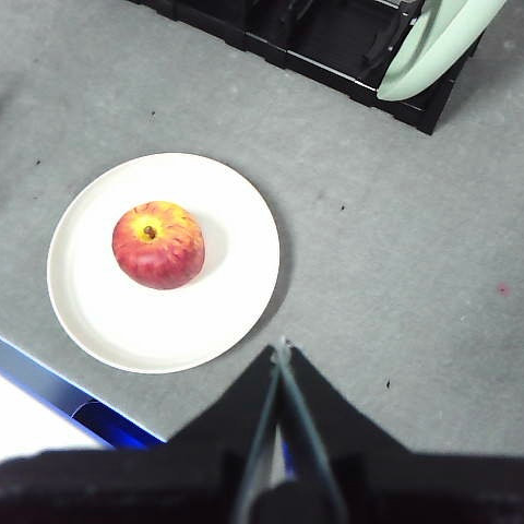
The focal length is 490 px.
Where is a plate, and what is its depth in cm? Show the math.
Pixel: (223, 295)
Opposite edges: (57, 316), (268, 210)
Apparent span = sqrt((268 - 57)^2 + (316 - 210)^2) = 236 px
Physical span ≈ 20.1 cm
Depth = focal length * physical span / apparent span = 490 * 20.1 / 236 = 41.7 cm
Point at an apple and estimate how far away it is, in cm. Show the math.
Pixel: (156, 245)
Opposite edges: (112, 245), (204, 245)
Apparent span = 204 - 112 = 92 px
Physical span ≈ 7.2 cm
Depth = focal length * physical span / apparent span = 490 * 7.2 / 92 = 38.3 cm
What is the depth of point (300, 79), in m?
0.513
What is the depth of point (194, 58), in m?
0.523
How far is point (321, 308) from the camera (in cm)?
43.6
